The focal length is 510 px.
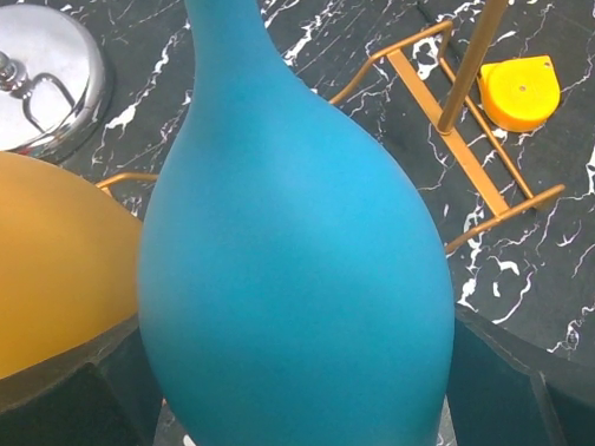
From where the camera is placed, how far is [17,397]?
0.080 metres

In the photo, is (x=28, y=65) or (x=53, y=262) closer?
(x=53, y=262)

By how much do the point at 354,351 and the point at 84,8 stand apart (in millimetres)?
464

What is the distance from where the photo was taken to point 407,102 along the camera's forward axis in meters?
0.416

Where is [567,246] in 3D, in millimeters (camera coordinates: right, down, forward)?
(201, 17, 373)

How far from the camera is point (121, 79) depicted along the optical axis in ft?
1.424

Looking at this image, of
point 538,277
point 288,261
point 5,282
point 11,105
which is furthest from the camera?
point 11,105

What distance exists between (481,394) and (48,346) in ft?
0.321

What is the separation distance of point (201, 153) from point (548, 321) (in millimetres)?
345

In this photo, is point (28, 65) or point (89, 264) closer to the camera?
point (89, 264)

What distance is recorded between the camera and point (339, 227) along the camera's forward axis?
3.35 inches

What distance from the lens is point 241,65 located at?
76 millimetres

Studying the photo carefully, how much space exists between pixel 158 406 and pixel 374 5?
406 mm

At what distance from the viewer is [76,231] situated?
0.413 feet

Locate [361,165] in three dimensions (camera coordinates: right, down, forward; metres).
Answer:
(0.011, -0.010, 0.090)

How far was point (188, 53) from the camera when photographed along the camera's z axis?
0.438 meters

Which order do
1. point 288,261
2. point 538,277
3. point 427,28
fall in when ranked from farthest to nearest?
point 427,28, point 538,277, point 288,261

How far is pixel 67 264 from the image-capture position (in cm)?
12.1

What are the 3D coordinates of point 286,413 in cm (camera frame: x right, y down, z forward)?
(-0.2, 3.6, 9.6)

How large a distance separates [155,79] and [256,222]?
0.384 m

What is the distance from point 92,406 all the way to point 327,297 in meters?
0.048

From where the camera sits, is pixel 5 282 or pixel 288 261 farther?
pixel 5 282

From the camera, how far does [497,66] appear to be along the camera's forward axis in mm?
402
